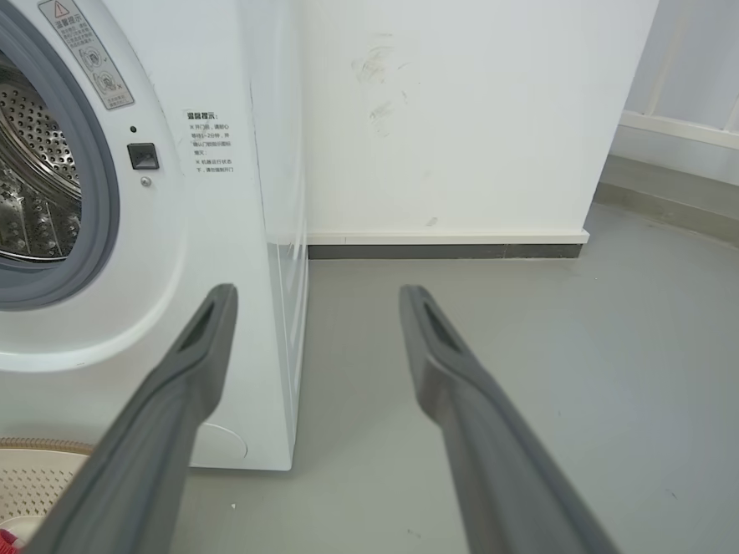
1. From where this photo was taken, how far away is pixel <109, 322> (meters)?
0.423 meters
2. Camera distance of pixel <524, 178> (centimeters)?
97.8 centimeters
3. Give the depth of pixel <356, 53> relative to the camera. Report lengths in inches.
31.7 inches
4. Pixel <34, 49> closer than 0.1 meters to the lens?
No
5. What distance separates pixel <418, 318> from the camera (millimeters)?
101 millimeters
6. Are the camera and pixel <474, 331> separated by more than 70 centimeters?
Yes
